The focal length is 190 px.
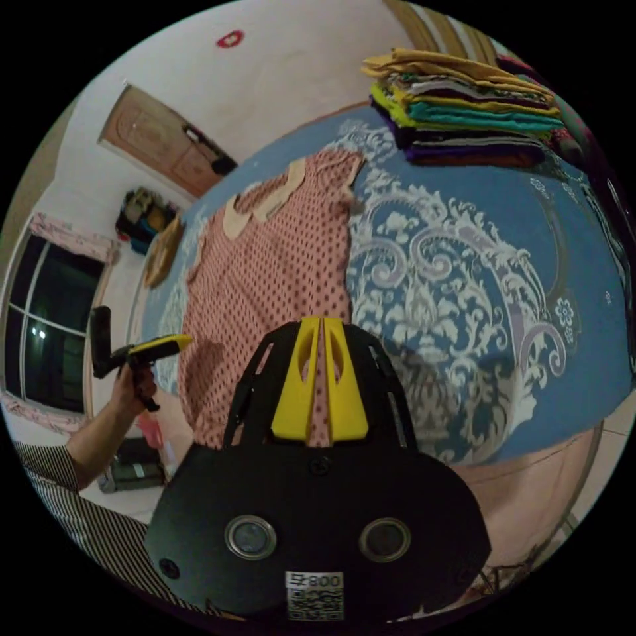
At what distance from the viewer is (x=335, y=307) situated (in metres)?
0.356

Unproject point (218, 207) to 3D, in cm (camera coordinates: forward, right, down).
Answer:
(82.2, -56.1, -64.9)

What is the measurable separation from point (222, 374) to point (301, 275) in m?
0.340

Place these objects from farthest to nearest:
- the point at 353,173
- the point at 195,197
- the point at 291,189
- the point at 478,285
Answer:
the point at 195,197
the point at 291,189
the point at 353,173
the point at 478,285

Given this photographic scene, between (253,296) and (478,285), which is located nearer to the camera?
(478,285)

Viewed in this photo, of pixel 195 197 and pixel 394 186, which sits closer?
pixel 394 186

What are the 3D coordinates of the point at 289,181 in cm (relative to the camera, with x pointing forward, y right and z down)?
(55.2, -11.2, -52.1)

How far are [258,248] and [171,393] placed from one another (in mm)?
744

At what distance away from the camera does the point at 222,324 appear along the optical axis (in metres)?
0.509

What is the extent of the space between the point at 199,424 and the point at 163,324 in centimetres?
78.7

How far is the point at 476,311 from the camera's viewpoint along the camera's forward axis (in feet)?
0.797

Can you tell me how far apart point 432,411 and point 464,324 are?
0.492ft

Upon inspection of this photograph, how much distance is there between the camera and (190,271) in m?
0.739

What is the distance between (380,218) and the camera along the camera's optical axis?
36.3 cm

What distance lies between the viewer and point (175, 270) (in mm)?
951

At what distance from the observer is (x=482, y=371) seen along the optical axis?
0.717 ft

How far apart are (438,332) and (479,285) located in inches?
4.62

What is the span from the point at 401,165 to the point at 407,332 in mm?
453

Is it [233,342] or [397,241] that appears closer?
[397,241]

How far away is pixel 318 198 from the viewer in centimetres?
44.8

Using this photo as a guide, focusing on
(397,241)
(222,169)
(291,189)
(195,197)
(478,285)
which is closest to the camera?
(478,285)

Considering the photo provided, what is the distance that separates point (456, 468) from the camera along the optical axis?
7.74 inches

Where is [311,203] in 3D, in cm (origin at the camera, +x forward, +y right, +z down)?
(46.1, -2.5, -34.4)
